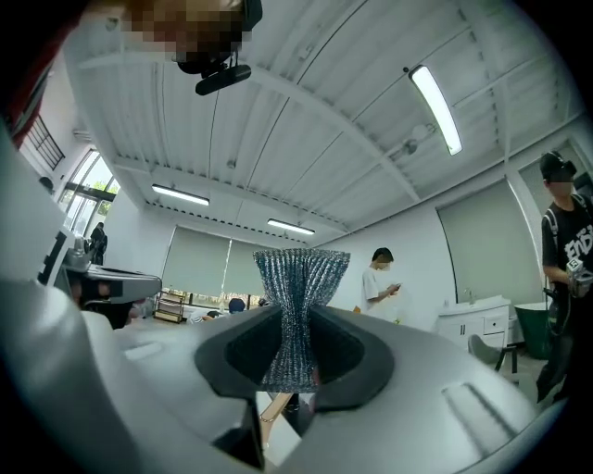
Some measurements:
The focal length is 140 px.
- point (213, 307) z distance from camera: 3316mm
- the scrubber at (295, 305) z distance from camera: 96mm
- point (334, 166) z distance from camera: 1894mm
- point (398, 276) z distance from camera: 2343mm
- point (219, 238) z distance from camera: 3900mm
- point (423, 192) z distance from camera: 1980mm
